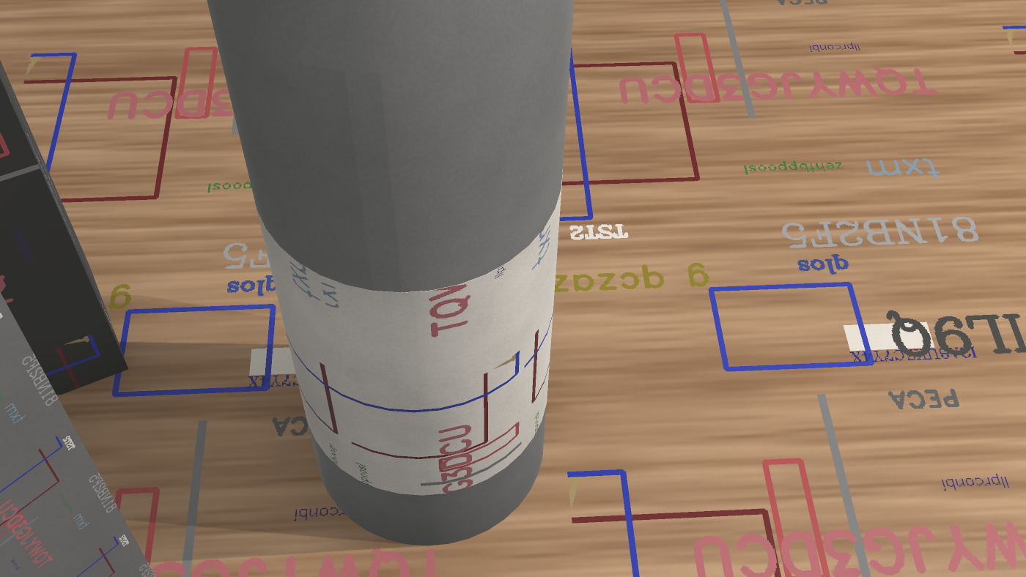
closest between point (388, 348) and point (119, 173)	point (388, 348)
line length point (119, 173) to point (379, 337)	27 centimetres
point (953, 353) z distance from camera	49 centimetres
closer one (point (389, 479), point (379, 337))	point (379, 337)
